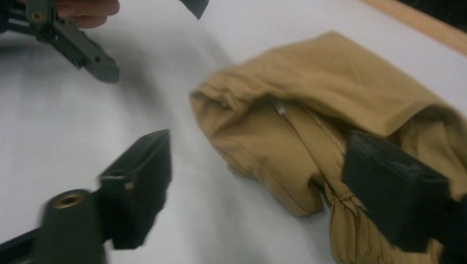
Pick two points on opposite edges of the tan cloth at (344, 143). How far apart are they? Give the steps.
True span ≈ 12.9 cm
Edge pixels: (287, 208), (405, 75)
Span in pixels = sqrt((405 - 287)^2 + (208 - 75)^2) = 178 px
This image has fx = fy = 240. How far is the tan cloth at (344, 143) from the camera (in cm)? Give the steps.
Depth = focal length * true span / span in pixels = 240 * 12.9 / 178 = 17.4 cm
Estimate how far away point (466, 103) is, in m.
0.231
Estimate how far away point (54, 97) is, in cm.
24.1
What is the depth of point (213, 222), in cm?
16.2
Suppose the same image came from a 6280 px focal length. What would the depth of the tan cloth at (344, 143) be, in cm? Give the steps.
Depth = focal length * true span / span in pixels = 6280 * 12.9 / 178 = 455.1 cm
